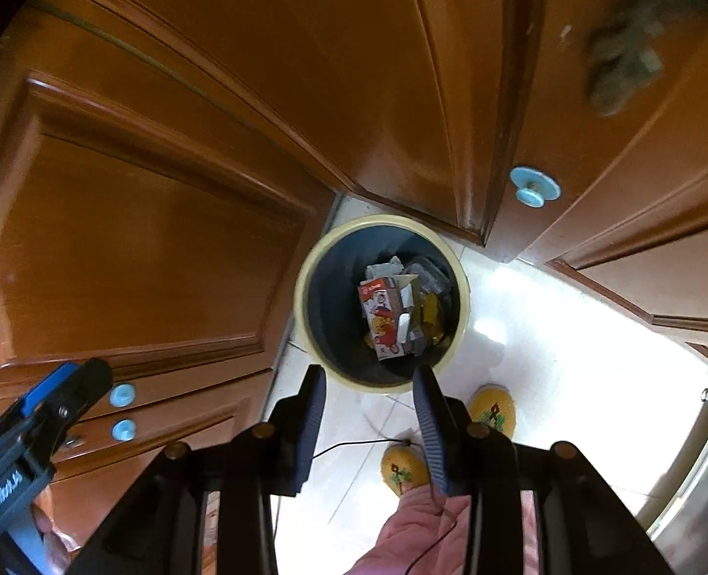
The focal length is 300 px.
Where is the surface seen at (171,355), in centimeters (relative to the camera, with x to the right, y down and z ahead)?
(-25.9, 9.3, 36.4)

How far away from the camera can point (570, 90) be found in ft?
0.234

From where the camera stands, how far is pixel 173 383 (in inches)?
14.72

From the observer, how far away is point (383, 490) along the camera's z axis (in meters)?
0.598

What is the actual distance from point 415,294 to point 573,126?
42.6 centimetres

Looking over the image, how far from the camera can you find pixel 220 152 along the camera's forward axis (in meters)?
0.310

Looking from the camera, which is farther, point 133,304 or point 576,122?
point 133,304

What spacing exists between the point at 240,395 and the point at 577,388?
0.694 m

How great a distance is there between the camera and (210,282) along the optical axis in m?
0.394

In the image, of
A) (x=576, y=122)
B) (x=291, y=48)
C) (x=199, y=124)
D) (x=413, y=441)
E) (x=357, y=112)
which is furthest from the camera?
(x=413, y=441)

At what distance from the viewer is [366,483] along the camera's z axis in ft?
2.010

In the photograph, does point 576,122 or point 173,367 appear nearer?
point 576,122

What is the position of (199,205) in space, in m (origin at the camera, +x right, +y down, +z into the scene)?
(-0.188, -0.099, 0.323)

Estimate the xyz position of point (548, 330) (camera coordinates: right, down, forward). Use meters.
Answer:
(0.377, 0.083, 0.494)

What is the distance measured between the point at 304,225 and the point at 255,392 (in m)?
0.368

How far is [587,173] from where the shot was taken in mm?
114

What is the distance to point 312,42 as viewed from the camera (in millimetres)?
123

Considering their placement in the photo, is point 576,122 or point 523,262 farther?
point 523,262

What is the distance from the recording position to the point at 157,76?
0.184 metres

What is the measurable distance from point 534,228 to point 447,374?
39.7 cm

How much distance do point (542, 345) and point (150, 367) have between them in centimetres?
66.2

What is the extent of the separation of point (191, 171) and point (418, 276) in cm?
39.4

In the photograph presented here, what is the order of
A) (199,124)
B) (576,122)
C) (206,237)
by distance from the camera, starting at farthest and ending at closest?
(206,237)
(199,124)
(576,122)
